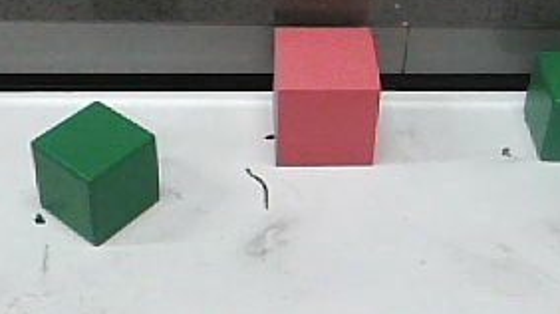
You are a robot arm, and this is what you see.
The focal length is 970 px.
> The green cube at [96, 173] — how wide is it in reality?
75 mm
